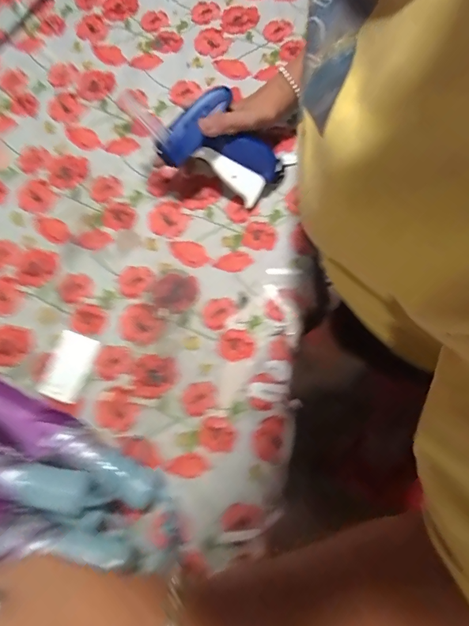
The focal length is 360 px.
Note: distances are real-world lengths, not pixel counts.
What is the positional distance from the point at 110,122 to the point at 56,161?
87 mm

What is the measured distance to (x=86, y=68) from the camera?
0.49m

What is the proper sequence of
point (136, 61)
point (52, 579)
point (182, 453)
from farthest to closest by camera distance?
point (136, 61), point (182, 453), point (52, 579)

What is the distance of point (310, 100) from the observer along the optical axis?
23.0cm

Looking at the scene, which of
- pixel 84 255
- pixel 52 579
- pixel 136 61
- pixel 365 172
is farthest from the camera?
pixel 136 61

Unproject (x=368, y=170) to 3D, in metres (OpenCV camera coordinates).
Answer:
(0.064, -0.068, 0.171)

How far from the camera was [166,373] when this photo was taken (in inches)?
15.67

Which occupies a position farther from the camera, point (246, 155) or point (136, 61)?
point (136, 61)

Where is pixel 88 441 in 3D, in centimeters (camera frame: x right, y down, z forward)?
(-14.6, 12.8, 35.5)

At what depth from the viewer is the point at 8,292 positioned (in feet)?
1.38

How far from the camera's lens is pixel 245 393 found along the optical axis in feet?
1.27

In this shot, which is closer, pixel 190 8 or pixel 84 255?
pixel 84 255

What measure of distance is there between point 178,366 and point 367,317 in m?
0.21

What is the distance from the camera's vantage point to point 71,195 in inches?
17.72

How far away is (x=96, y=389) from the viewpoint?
39.4 cm

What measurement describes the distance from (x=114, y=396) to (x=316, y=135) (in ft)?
1.05

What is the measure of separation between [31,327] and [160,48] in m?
0.41

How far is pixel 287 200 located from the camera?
0.42m

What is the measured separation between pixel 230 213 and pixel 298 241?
9.2cm

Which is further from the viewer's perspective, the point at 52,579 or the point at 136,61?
the point at 136,61

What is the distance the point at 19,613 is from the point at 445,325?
245mm

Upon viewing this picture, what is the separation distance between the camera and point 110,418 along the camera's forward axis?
1.265 feet

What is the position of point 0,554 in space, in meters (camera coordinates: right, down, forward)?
(-0.184, 0.189, 0.279)
